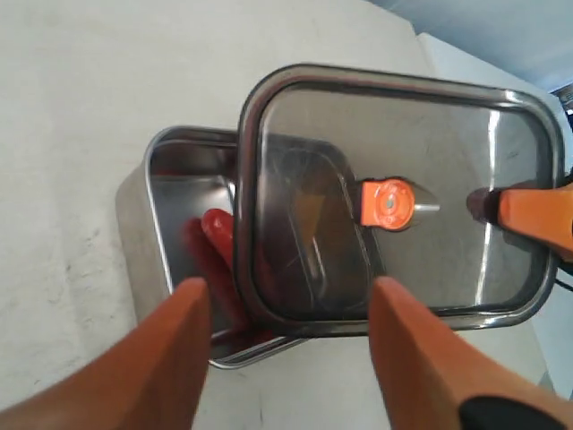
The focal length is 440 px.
(1) What depth does the camera see the sausage seen at column 219, row 242 at? Reply in plain English.
Solution: Roughly 323 millimetres from the viewpoint.
(2) What distance separates pixel column 92, row 77 from the sausage seen at column 219, row 242? Reply in plain English.
Solution: approx 149 millimetres
(3) Please determine how far apart pixel column 62, row 200 and pixel column 260, row 370 are. Reply in plain English.
Solution: Just about 185 millimetres.
(4) How far from the camera would you say pixel column 62, row 200 is? Reply in plain English.
Solution: I'd estimate 272 millimetres.
(5) Straight-line distance, pixel column 209, row 44 to pixel column 520, row 84? Reply in plain English.
Solution: About 1348 millimetres apart.
